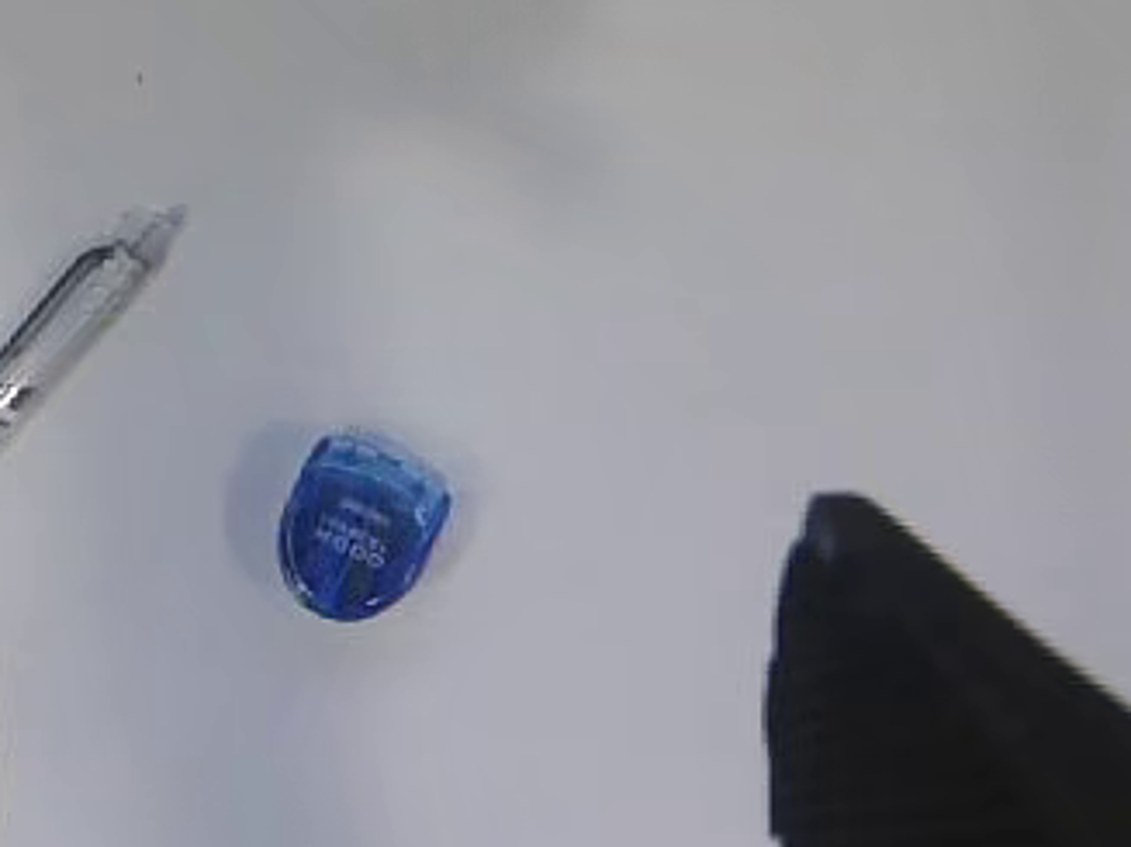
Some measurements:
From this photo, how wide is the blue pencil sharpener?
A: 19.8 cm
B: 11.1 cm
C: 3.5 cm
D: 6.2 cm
C: 3.5 cm
